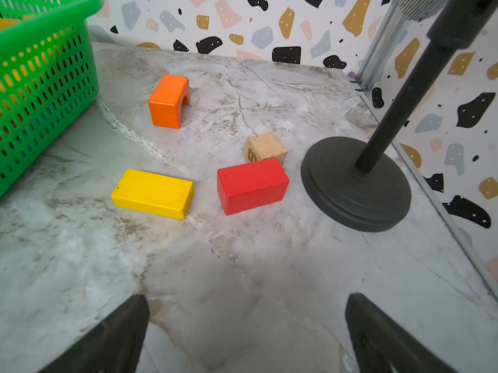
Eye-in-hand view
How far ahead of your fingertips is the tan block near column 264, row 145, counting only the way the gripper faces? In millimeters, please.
135 mm
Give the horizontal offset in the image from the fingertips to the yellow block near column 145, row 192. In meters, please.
left 0.086 m
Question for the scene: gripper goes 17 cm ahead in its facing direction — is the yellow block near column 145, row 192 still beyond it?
nope
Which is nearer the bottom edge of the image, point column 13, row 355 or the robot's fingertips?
point column 13, row 355
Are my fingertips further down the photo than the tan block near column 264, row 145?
yep
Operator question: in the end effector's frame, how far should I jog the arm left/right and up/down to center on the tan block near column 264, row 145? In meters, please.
right 0.013 m, then up 0.029 m
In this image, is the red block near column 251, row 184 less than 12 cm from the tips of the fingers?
yep
